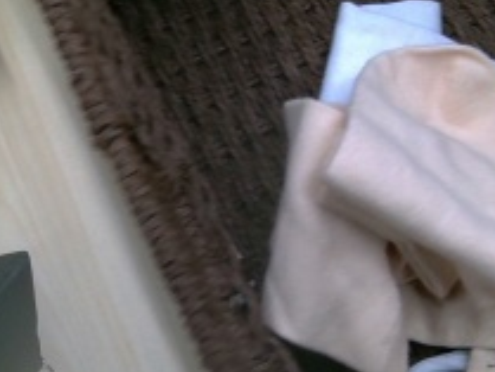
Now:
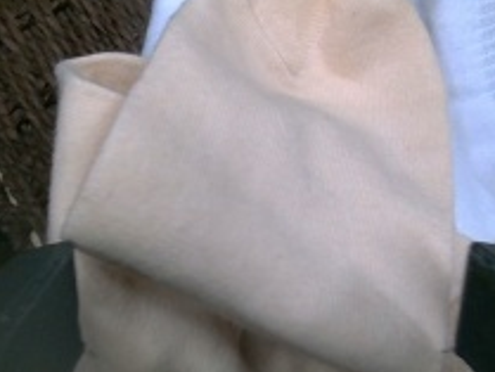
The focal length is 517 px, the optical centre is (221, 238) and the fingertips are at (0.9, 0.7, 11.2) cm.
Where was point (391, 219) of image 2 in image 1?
out of view
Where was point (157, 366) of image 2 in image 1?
[346, 291]
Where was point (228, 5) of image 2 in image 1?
[383, 77]
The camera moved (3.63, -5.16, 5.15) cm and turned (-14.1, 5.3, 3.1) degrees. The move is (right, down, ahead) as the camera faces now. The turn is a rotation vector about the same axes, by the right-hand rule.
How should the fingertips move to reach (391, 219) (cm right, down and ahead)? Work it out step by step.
Match in image 1: out of view, so can't triangulate
Estimated depth ≈ 11.0 cm
Right of the camera = (x - centre x) × depth / focal length = (391 - 221) × 11.0 / 517 = 3.6 cm
Down from the camera = (y - centre y) × depth / focal length = (219 - 238) × 11.0 / 517 = -0.4 cm
From the fingertips = (right, down, depth) - fingertips = (3.6, -0.4, 11.0) - (0.9, 0.7, 11.2) = (2.7, -1.1, -0.2) cm
Would closing now pinch that exact spot? maybe
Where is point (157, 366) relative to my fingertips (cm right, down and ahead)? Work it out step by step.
Match in image 1: (346, 291)
Lens distortion: small
Corrected for the turn = (346, 291) rotated by (14.1, -5.3, -3.1) degrees = (296, 158)
Parallax in y = 158 - 366 = -208 px
Pixels from centre = 158 - 238 = -80 px
Depth = (focal length × move down - pixels from centre × move ahead) / parallax = (517 × (-5.16) - (-80) × 5.15) / (-208) = (-2667.72 - (-412)) / (-208) = -2255.72 / (-208) = 10.8 cm
Right of the camera = (x - centre x) × depth / focal length = (157 - 221) × 10.8 / 517 = -1.3 cm
Down from the camera = (y - centre y) × depth / focal length = (366 - 238) × 10.8 / 517 = 2.7 cm
From the fingertips = (right, down, depth) - fingertips = (-1.3, 2.7, 10.8) - (0.9, 0.7, 11.2) = (-2.2, 2.0, -0.4) cm
Would closing now pinch that exact spot? no
